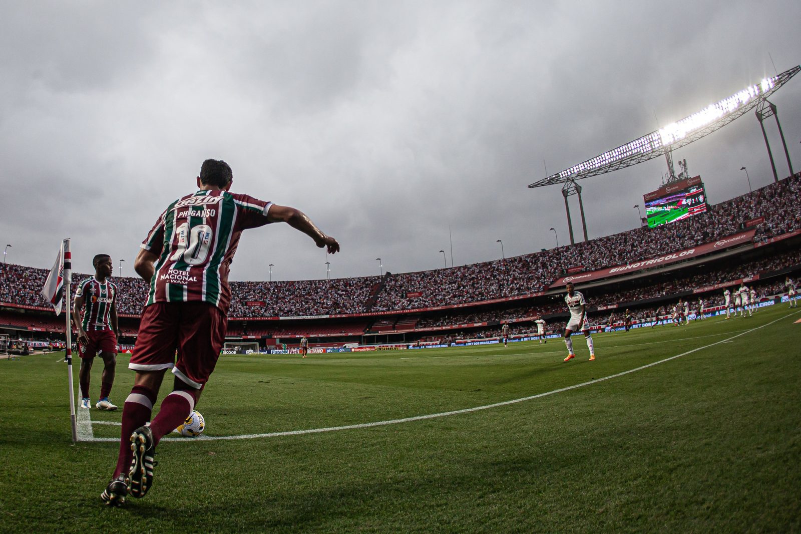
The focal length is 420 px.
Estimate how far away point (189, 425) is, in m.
4.266
